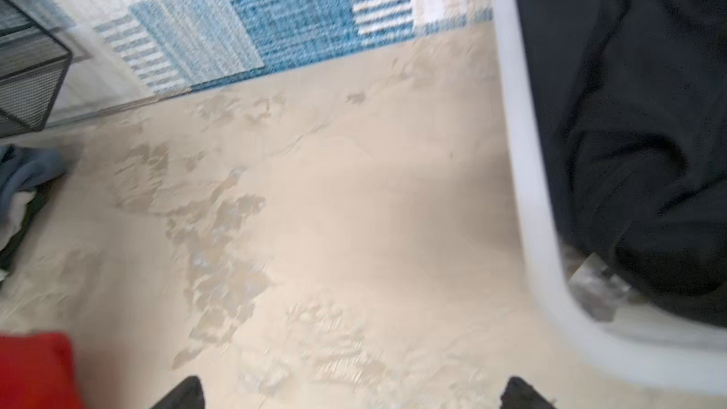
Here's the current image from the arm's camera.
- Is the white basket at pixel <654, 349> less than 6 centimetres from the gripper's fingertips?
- no
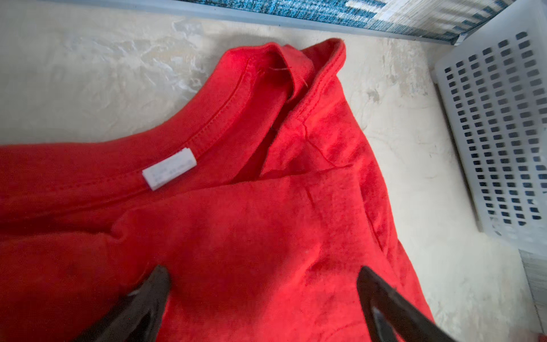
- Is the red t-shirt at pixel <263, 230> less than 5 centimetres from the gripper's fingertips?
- yes
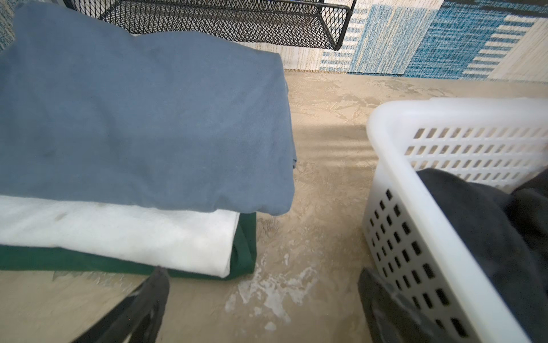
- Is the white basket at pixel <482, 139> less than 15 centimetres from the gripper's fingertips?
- no
